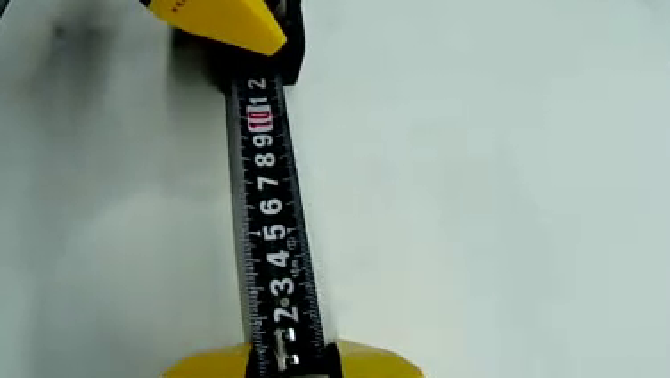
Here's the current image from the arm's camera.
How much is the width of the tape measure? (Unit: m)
0.023m
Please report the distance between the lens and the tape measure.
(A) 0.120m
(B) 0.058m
A
